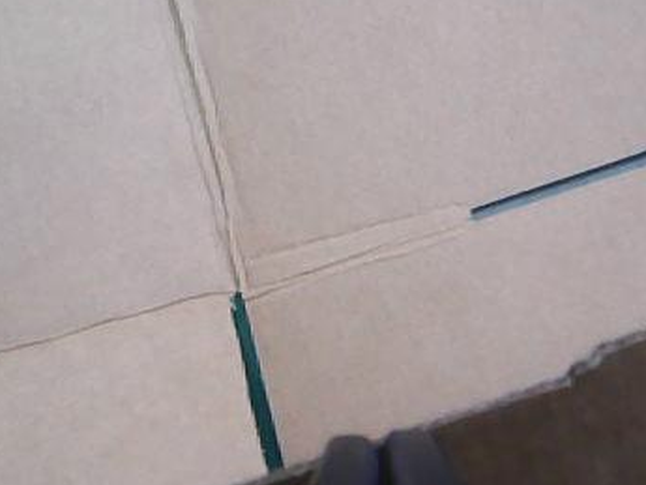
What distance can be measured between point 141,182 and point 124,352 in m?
0.045

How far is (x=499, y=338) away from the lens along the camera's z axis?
21.3 cm

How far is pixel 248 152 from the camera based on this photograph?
0.240 metres

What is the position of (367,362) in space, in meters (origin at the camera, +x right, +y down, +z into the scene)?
(0.011, 0.028, 0.218)

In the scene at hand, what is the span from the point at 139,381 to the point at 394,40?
0.108 metres

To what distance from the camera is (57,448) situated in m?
0.228

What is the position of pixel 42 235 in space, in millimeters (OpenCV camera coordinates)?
(-73, -2, 245)

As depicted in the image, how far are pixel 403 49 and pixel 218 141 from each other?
2.11 inches

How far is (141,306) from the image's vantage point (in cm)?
23.4

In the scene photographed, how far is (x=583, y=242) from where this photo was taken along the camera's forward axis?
21.5 centimetres

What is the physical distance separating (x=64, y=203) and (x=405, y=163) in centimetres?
9.0

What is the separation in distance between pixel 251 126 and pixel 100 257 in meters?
0.051

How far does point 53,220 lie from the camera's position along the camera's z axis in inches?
9.68

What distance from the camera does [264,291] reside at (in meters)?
0.228

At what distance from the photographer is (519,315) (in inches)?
8.40

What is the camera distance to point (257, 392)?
0.221 metres

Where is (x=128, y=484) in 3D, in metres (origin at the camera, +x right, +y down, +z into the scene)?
(-0.046, 0.057, 0.222)

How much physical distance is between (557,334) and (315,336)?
0.057 meters
